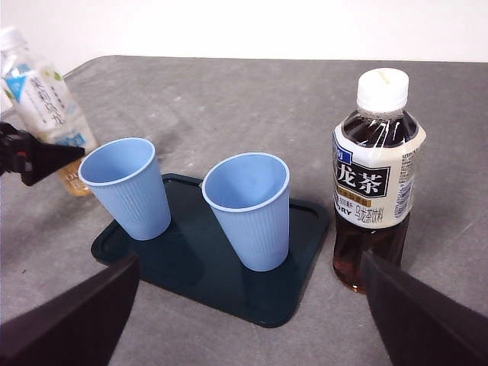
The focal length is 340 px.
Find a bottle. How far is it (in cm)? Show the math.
Position in the image: (377, 142)
Opposite edges: (334, 172), (412, 187)
Span in the image = sqrt((412 - 334)^2 + (187 - 172)^2) = 79 px
Real span ≈ 5.5 cm
Distance from the camera = focal length * real span / span in the image = 340 * 5.5 / 79 = 23.7 cm
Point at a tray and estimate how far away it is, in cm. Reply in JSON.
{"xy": [191, 261], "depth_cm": 38.8}
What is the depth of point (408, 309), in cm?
9.1
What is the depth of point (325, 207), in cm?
41.9
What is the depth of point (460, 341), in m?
0.072
